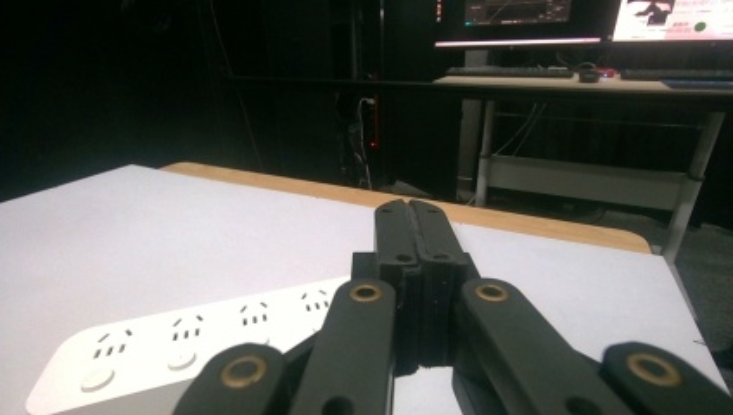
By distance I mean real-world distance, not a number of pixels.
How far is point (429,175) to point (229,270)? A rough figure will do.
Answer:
roughly 6 feet
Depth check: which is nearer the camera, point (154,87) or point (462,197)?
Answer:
It looks like point (154,87) is nearer.
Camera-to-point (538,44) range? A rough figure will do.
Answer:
Roughly 5 feet.
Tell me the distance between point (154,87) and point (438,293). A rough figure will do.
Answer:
Just about 4 feet.
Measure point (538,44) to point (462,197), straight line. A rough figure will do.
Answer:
Just about 3 feet.
